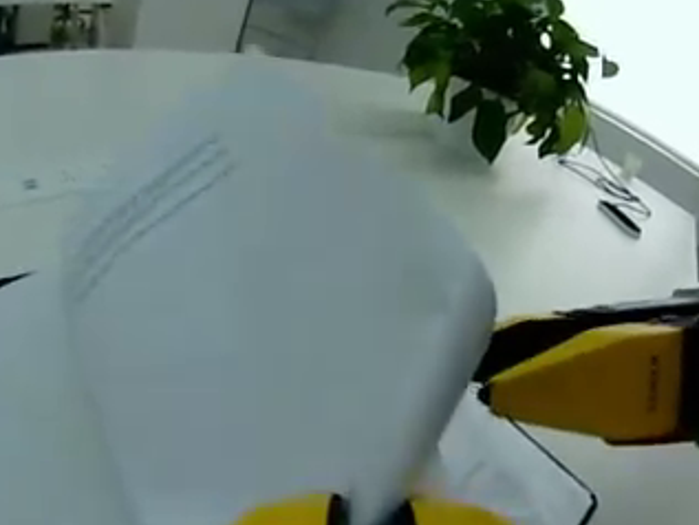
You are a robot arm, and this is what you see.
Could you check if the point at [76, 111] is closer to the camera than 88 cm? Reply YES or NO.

YES

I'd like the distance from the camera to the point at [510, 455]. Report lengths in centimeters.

23.3 cm

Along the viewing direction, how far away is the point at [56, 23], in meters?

3.552 m

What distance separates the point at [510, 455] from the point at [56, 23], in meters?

5.184 m

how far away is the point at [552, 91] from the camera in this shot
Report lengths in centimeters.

62.5 cm

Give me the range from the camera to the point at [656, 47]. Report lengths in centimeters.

173.6 cm

